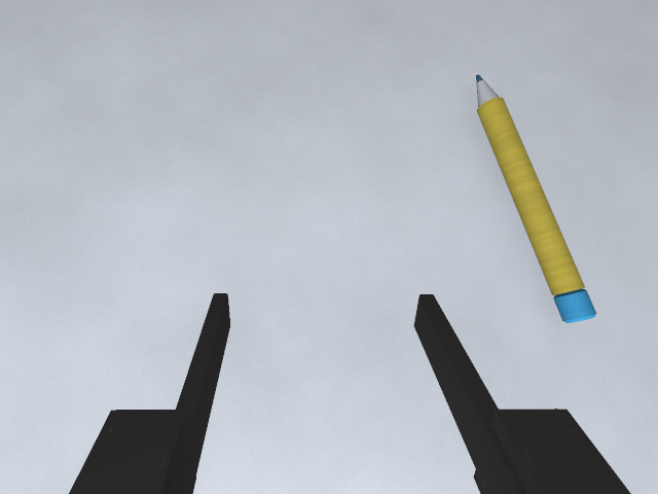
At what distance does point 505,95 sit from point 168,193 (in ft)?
0.472

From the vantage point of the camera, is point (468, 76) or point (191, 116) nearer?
point (191, 116)

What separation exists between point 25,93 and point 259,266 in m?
0.112

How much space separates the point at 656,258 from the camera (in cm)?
16.2

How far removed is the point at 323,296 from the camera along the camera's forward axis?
13.8cm

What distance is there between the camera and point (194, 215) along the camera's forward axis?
0.139 meters

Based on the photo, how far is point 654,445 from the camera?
0.463 ft

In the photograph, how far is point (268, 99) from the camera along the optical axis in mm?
157

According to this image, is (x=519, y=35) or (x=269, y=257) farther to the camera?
(x=519, y=35)

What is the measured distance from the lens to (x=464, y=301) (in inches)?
5.73

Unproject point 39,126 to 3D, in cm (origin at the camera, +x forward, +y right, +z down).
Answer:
(14.0, -10.8, -4.5)

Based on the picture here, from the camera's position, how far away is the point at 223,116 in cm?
15.2

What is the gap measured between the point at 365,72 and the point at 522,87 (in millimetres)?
68

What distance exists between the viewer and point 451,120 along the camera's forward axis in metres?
0.166

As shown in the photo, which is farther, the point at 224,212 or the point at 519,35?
the point at 519,35

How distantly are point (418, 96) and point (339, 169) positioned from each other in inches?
1.91

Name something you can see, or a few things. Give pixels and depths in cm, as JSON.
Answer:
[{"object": "pen", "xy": [534, 208], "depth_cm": 14.9}]

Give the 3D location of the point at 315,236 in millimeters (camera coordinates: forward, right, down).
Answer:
(144, -5, -4)
